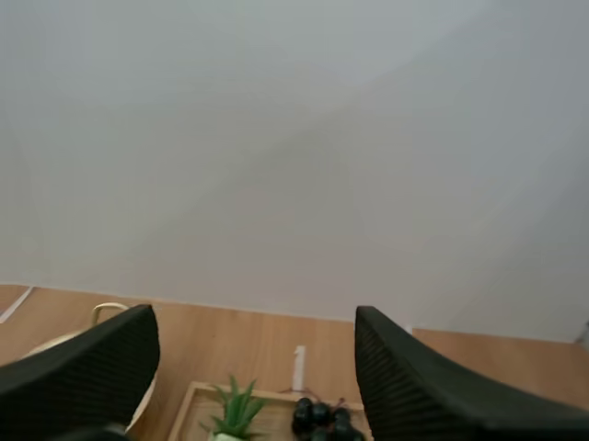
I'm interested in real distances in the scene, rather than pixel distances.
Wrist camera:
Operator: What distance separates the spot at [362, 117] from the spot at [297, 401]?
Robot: Roughly 13.2 inches.
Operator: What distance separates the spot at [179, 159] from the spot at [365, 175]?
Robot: Roughly 8.9 inches.
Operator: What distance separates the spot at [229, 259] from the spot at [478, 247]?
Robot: Roughly 13.5 inches.
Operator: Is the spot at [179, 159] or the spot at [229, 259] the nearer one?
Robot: The nearer one is the spot at [179, 159].
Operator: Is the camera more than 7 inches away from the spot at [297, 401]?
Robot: Yes.
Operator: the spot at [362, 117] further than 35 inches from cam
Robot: No.
